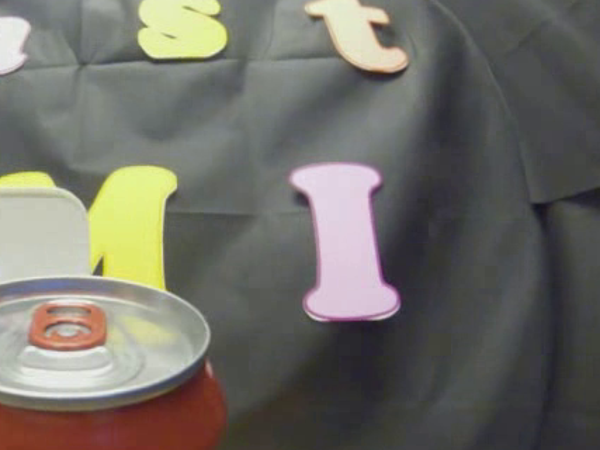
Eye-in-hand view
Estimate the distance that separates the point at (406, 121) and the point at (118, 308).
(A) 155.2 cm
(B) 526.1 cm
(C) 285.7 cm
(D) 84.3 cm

(D) 84.3 cm

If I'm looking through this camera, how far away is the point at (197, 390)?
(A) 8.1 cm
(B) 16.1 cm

(A) 8.1 cm

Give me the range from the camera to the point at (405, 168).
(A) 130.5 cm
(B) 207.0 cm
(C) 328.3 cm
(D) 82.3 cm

(D) 82.3 cm

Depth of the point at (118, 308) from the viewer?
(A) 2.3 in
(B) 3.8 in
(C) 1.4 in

(B) 3.8 in

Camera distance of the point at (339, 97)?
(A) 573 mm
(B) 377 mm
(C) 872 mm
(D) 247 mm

(C) 872 mm

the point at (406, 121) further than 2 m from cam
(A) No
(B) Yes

(A) No

